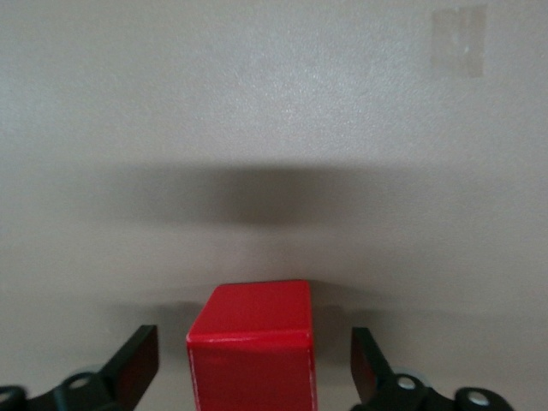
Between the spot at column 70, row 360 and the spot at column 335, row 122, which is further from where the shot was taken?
spot at column 70, row 360

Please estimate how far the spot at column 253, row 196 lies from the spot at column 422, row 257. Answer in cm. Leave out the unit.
8.5

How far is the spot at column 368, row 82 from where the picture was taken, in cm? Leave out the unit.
14.2

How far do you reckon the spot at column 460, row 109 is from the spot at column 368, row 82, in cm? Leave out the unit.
4.1

